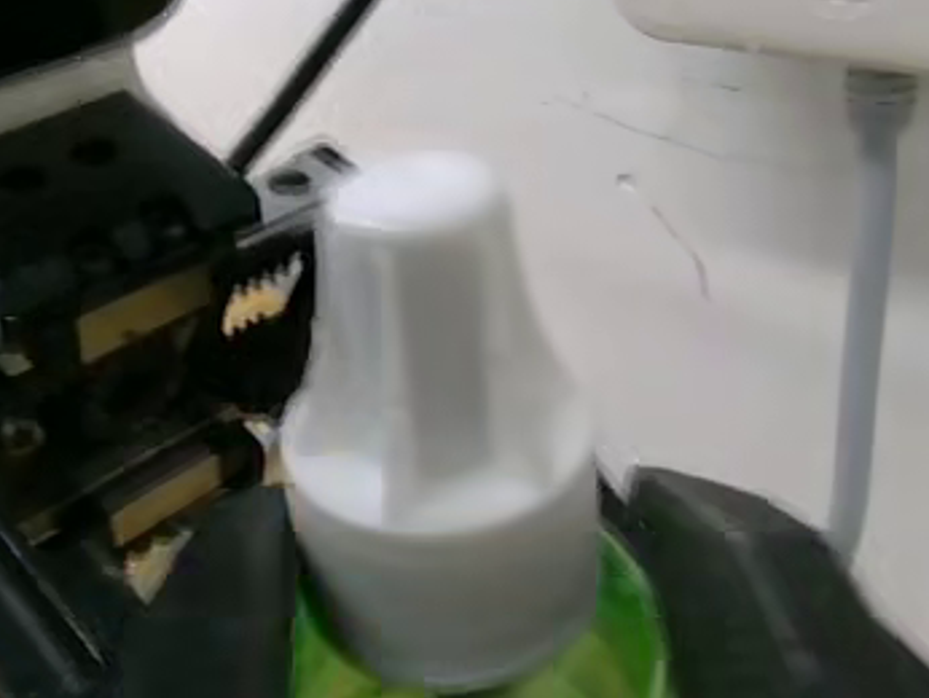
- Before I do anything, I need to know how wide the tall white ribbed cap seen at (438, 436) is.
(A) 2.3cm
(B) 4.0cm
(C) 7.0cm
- A
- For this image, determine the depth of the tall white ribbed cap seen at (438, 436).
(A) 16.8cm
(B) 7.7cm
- B
